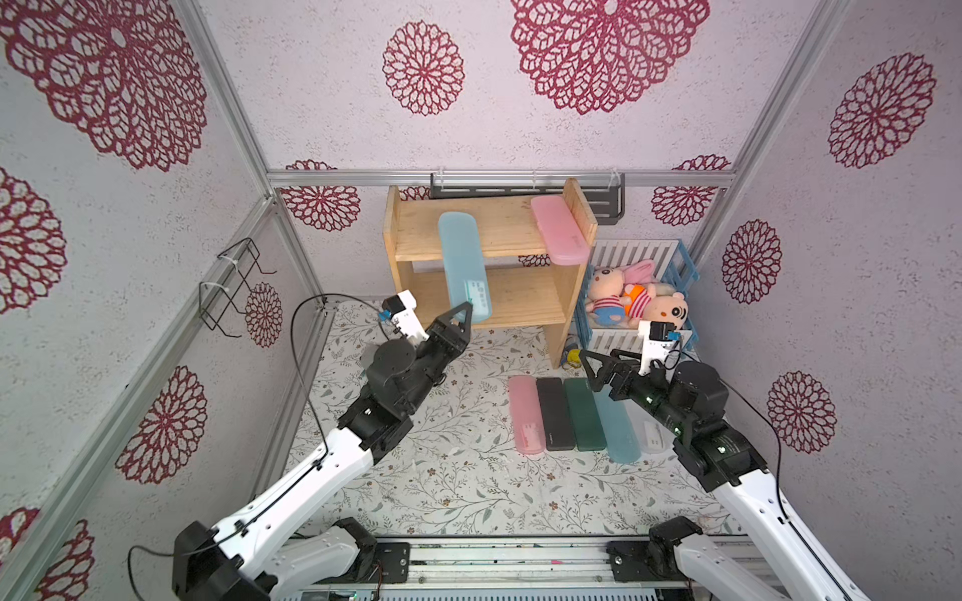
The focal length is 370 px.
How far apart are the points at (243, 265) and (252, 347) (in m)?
0.21
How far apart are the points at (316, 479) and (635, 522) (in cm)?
68.0
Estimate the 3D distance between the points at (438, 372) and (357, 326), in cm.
67.4
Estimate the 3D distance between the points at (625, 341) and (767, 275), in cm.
35.7
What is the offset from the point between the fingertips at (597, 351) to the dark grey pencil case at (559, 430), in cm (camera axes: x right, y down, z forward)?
-2.5, 20.8, 22.5
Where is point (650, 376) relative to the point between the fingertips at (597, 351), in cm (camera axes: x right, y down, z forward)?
5.5, 3.6, -9.8
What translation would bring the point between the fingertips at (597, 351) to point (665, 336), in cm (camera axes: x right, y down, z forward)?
6.9, -3.0, -11.7
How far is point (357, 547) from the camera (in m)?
0.64
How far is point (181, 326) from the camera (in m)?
0.68
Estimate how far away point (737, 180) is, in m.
0.94
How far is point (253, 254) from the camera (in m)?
0.87
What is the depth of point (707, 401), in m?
0.50
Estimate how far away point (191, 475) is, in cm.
73.0
